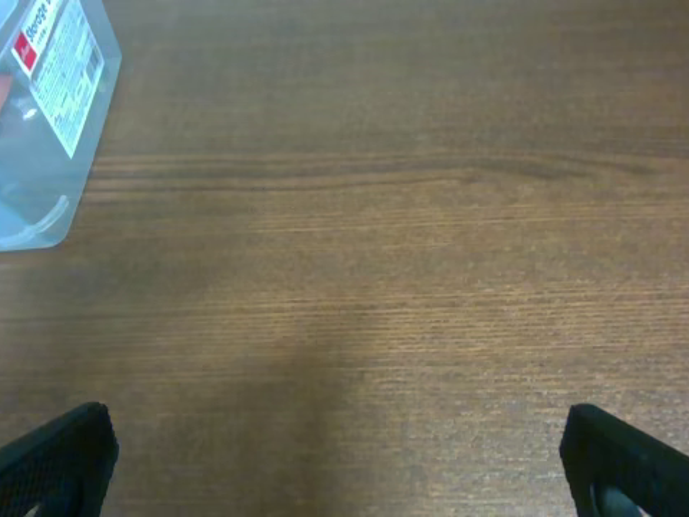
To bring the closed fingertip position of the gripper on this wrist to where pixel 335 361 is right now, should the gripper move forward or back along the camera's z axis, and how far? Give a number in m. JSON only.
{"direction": "forward", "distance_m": 0.108}

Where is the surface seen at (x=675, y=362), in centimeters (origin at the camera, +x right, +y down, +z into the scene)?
(14.1, 4.4, 19.9)

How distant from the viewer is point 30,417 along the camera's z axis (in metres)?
0.192

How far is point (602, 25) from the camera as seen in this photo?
13.00 inches

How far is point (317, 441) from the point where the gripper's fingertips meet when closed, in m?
0.098

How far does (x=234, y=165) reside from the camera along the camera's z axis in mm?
265

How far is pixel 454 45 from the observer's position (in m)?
0.321

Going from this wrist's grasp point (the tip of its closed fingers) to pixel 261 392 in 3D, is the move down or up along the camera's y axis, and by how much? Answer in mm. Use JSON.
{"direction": "down", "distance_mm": 22}

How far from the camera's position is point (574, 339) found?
20.6 centimetres

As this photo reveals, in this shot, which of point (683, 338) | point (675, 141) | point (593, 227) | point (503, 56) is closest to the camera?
point (683, 338)

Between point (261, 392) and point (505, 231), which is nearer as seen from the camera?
point (261, 392)

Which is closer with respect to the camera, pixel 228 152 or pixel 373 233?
pixel 373 233

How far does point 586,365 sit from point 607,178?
0.368 feet

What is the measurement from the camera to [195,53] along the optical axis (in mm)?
324

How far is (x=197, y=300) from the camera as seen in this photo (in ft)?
0.721

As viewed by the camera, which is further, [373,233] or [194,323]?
[373,233]

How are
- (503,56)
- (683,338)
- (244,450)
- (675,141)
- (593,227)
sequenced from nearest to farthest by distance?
(244,450) → (683,338) → (593,227) → (675,141) → (503,56)

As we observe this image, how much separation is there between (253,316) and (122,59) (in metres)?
0.229

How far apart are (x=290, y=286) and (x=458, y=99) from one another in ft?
0.536

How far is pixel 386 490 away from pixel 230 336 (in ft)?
0.302

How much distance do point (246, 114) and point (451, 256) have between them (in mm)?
156

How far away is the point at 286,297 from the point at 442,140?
133mm

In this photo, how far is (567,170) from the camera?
25.9 cm

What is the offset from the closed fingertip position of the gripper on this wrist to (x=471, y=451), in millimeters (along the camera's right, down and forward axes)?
(52, 41, 87)

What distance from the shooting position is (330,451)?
183 millimetres

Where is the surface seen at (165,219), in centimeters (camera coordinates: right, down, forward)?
(-9.5, -2.1, 24.6)

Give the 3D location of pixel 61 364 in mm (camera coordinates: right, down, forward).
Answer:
(-127, 47, 204)
